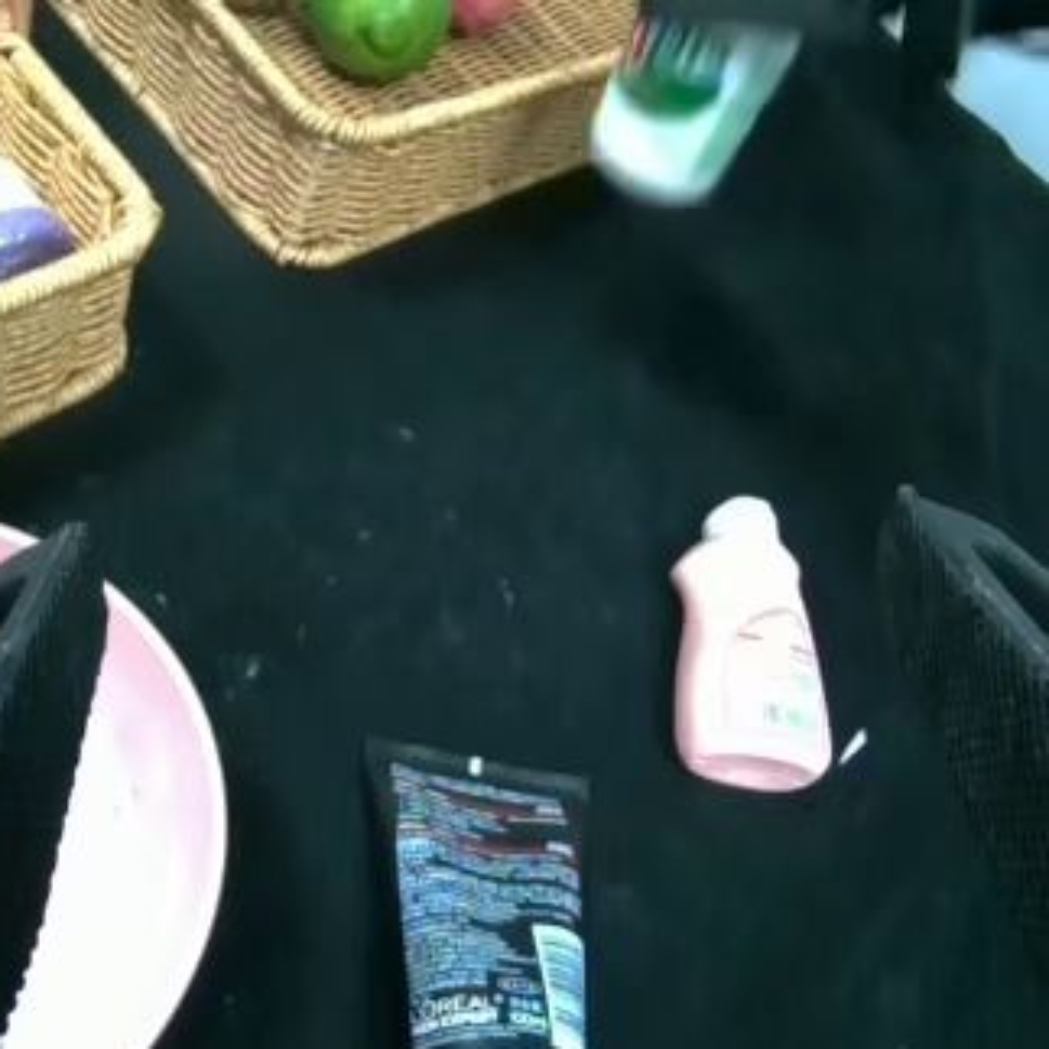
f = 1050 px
> Seen from the camera, does reaching the pale pink bottle located at (755, 712) from its right put the hand between the black squeeze tube and the pale pink bottle located at (755, 712)? Format: JSON
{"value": "no"}
> Counting pixel columns from the left edge, does the pale pink bottle located at (755, 712) sit in a higher-numbered column than the black squeeze tube? Format: JSON
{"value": "yes"}
